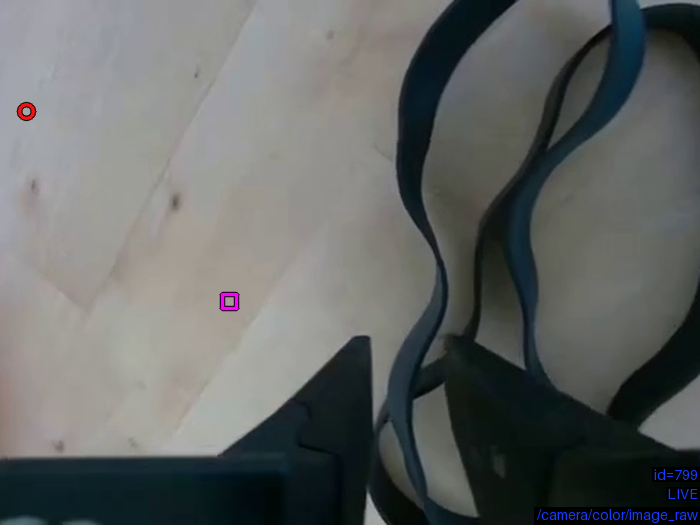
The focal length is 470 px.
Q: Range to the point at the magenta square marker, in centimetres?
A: 14 cm
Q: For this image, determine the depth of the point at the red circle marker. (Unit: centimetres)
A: 14 cm
